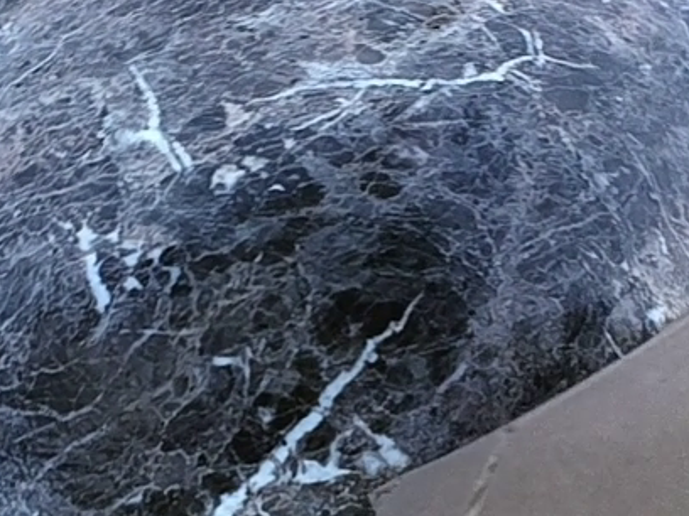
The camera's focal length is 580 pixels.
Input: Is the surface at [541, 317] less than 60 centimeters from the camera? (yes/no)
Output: Yes
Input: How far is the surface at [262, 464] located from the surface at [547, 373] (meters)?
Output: 0.131
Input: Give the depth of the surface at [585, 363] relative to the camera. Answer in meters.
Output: 0.252
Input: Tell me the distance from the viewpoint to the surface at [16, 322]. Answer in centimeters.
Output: 20.3
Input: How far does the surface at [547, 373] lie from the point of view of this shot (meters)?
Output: 0.245
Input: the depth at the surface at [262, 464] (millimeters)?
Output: 203
